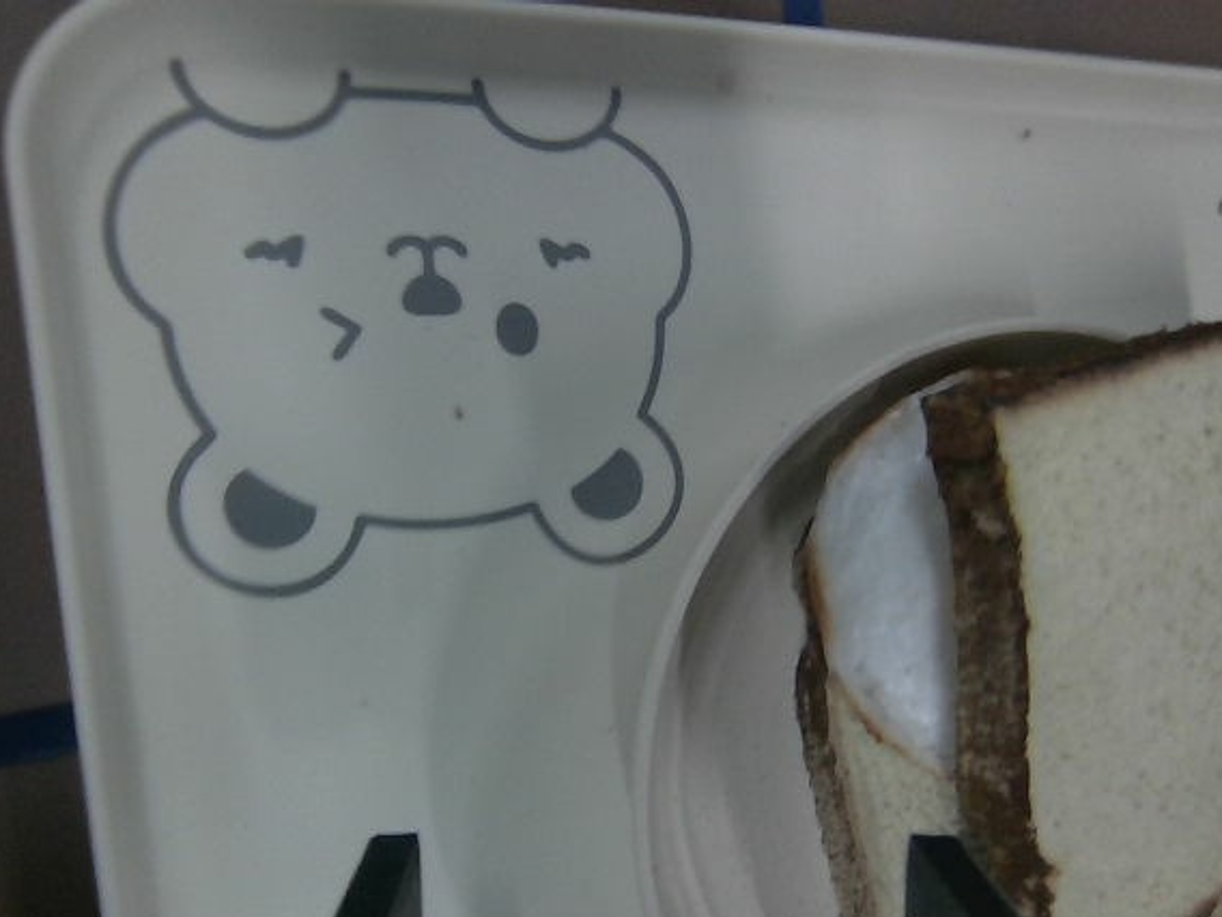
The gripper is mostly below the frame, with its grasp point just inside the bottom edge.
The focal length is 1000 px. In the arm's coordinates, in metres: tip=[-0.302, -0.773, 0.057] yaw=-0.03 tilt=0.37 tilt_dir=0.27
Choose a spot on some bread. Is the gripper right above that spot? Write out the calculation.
Bread: at (1102, 483)
Where the gripper would land: (548, 790)
Error right in the image: about 0.093 m
Error up in the image: about 0.063 m
Image right, in the arm's axes = (cos(yaw), sin(yaw)) = (cos(-0.03), sin(-0.03)) = (1.000, -0.030)
Image up, in the arm's axes = (-sin(yaw), cos(yaw)) = (0.030, 1.000)
Move = error right * image right + error up * image up = 0.093 * (1.000, -0.030) + 0.063 * (0.030, 1.000) = (0.095, 0.060) m
Target = tip + move = (-0.302, -0.773) + (0.095, 0.060) = (-0.207, -0.713) m
Length of the move = sqrt(0.095^2 + 0.060^2) = 0.112 m
Lined up (within 0.02 m)? 0.112 >= 0.02, so no
